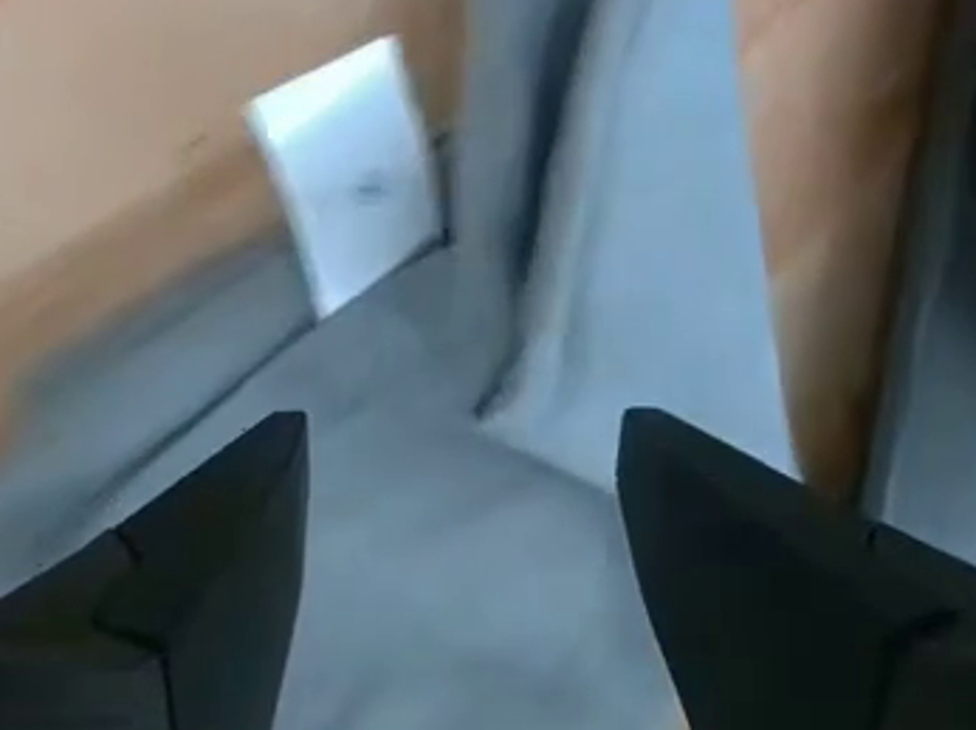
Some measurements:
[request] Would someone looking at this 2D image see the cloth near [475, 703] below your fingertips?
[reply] Yes.
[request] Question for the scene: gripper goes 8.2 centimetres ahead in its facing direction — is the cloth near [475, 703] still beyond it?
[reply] no
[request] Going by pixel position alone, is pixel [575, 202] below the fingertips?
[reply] No.
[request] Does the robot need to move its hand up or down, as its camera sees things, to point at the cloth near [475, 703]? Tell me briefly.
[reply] Down, in the camera frame.
